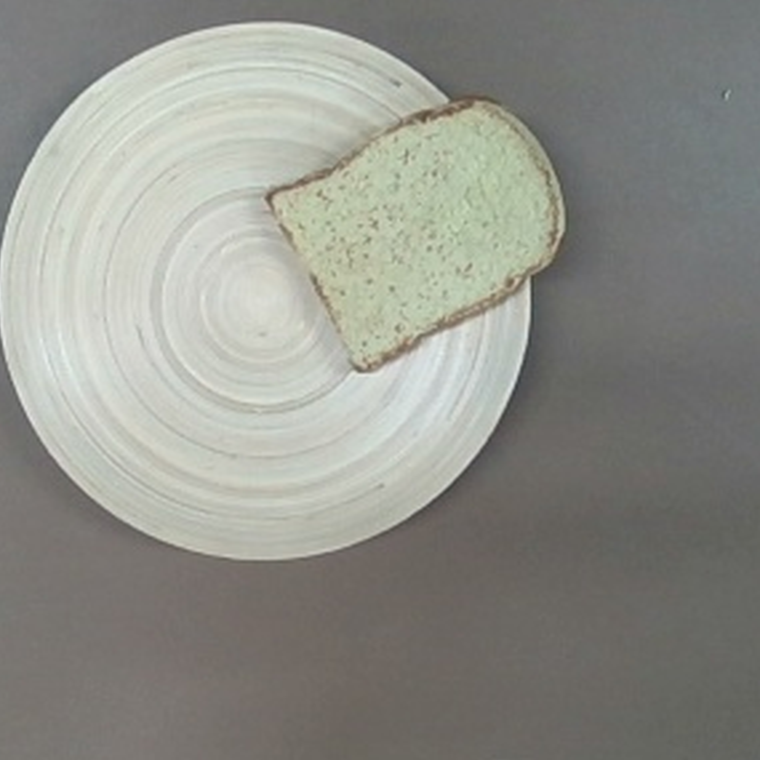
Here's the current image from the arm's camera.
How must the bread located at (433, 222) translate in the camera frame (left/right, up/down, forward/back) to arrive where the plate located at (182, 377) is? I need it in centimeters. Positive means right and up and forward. [-14.1, -8.1, 5.9]
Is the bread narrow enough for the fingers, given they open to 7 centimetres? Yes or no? No.
